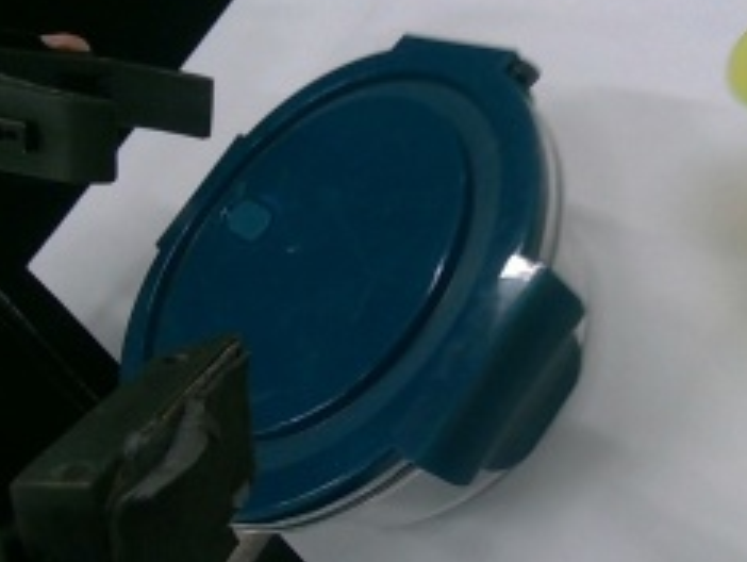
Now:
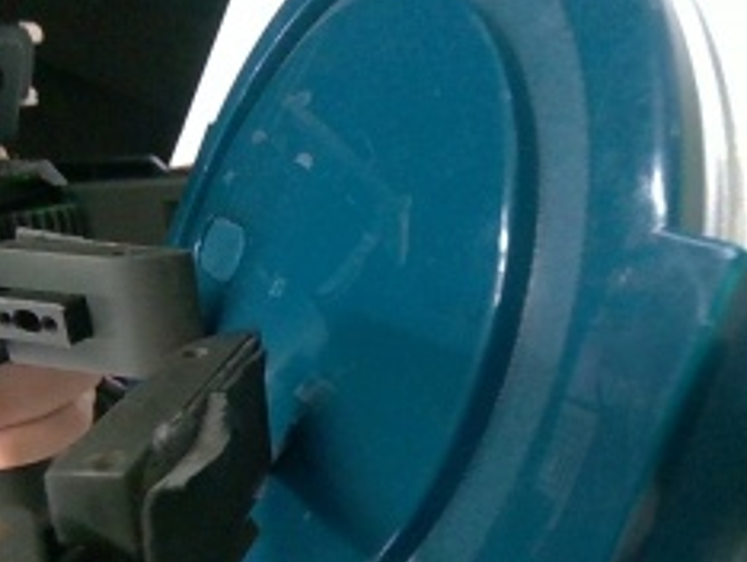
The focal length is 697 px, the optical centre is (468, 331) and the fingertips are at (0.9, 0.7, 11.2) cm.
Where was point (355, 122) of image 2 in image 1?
[365, 172]
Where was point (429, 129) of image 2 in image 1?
[414, 186]
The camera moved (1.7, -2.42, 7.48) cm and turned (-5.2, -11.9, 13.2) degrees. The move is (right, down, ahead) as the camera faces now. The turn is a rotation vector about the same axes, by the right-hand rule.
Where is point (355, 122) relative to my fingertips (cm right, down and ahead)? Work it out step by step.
Match in image 1: (365, 172)
Lens distortion: small
Without the rotation = (365, 172) rotated by (5.2, 11.9, -13.2) degrees = (467, 119)
Shift in x = 467 - 355 = 112 px
Pixels from centre = 467 - 468 = -1 px
Depth = (focal length × move right - pixels from centre × move ahead) / shift = (697 × 1.7 - (-1) × 7.48) / 112 = (1184.9 - (-7.48)) / 112 = 1192.38 / 112 = 10.6 cm
Right of the camera = (x - centre x) × depth / focal length = (355 - 468) × 10.6 / 697 = -1.7 cm
Down from the camera = (y - centre y) × depth / focal length = (122 - 331) × 10.6 / 697 = -3.2 cm
Offset = (right, down, depth) - fingertips = (-1.7, -3.2, 10.6) - (0.9, 0.7, 11.2) = (-2.6, -3.9, -0.6) cm
Would the fingertips close on that exact spot? no
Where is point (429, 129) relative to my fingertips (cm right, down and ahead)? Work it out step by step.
Match in image 1: (414, 186)
Lens distortion: small
Without the rotation = (414, 186) rotated by (5.2, 11.9, -13.2) degrees = (519, 119)
Shift in x = 519 - 429 = 90 px
Pixels from centre = 519 - 468 = 51 px
Depth = (focal length × move right - pixels from centre × move ahead) / shift = (697 × 1.7 - 51 × 7.48) / 90 = (1184.9 - 381.48) / 90 = 803.42 / 90 = 8.9 cm
Right of the camera = (x - centre x) × depth / focal length = (429 - 468) × 8.9 / 697 = -0.5 cm
Down from the camera = (y - centre y) × depth / focal length = (129 - 331) × 8.9 / 697 = -2.6 cm
Offset = (right, down, depth) - fingertips = (-0.5, -2.6, 8.9) - (0.9, 0.7, 11.2) = (-1.4, -3.3, -2.3) cm
Would the fingertips close on that exact spot? no
